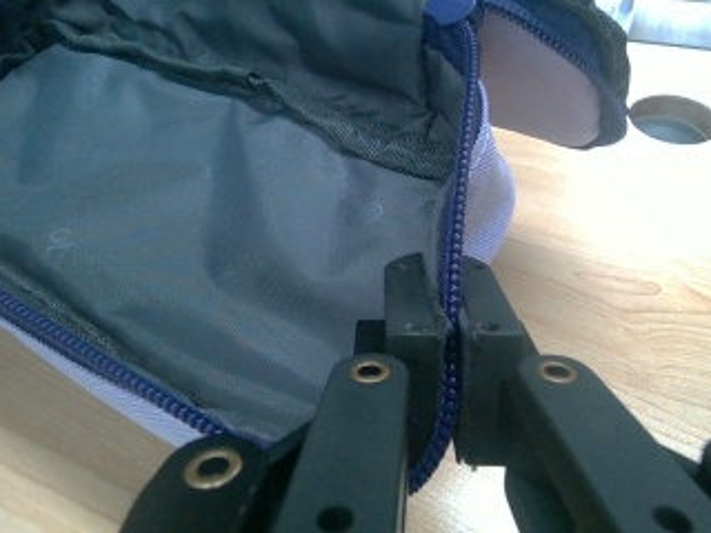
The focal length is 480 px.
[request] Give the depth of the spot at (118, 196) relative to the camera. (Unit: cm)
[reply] approximately 15.0 centimeters
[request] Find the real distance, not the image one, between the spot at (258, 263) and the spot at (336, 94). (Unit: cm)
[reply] approximately 5.9 centimeters
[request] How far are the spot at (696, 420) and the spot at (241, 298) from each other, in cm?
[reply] approximately 16.4 centimeters
